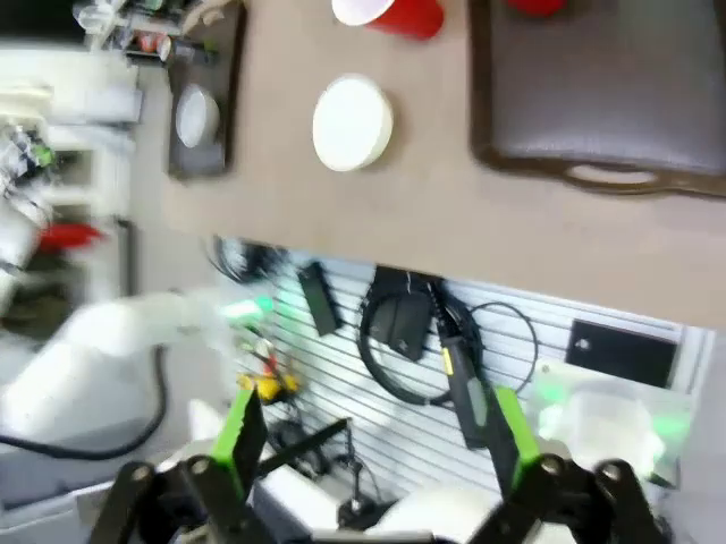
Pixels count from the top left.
Query: Estimate the camera's range to the spot at (119, 79).
A) 632.5 cm B) 322.7 cm C) 1239.6 cm
Result: B)
Query: Tell me how far into the scene the spot at (57, 302) sits, measured from the camera.
A) 209.6 cm B) 321.0 cm
Result: B)
Query: How far into the scene is the spot at (345, 354), counting from the camera?
A) 25.6 cm B) 14.6 cm C) 44.9 cm D) 78.8 cm
Result: D)
